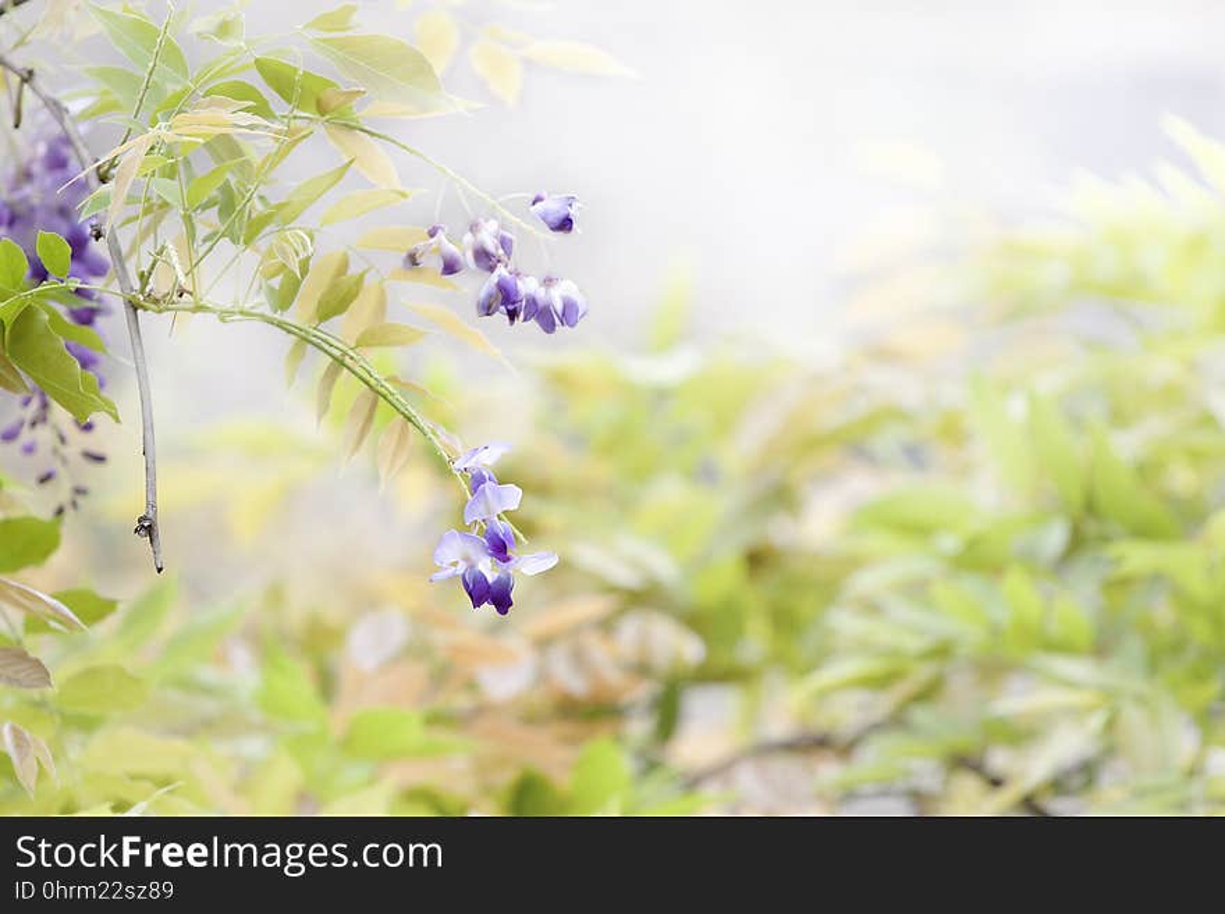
Operator: What is the depth value of the purple flower near (x=496, y=539)?
Robot: 59.7 cm
Operator: Quick one: depth of the vine stem near (x=330, y=352)?
Robot: 64.7 cm
Operator: Measure the straight-line distance from the hanging flower cluster near (x=504, y=274) to the vine stem near (x=330, y=352).
Robot: 6.6 cm
Operator: Compute the depth of the hanging flower cluster near (x=504, y=274) in camera coordinates.
Robot: 62.6 cm
Operator: Range to the green leaflet near (x=386, y=68)?
Robot: 65.0 cm
Operator: What depth does the camera see point (x=209, y=731) at?
Robot: 92.8 cm
Operator: For this image, determine the depth of point (x=1202, y=591).
Robot: 95.9 cm
Operator: How far is the green leaflet near (x=386, y=68) located from point (x=425, y=100)?
Robot: 1.7 cm
